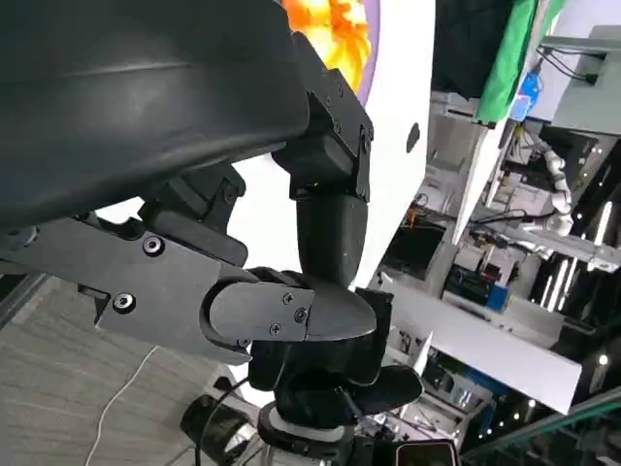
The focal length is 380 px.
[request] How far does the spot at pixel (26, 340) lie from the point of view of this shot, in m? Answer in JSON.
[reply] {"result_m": 0.931}
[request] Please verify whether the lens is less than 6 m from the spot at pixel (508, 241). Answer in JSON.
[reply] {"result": true}
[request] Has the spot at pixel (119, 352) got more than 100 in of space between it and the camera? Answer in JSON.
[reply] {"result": false}
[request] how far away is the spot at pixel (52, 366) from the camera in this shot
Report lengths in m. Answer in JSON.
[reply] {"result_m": 1.014}
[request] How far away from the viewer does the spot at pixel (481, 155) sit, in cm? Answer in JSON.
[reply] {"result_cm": 120.4}
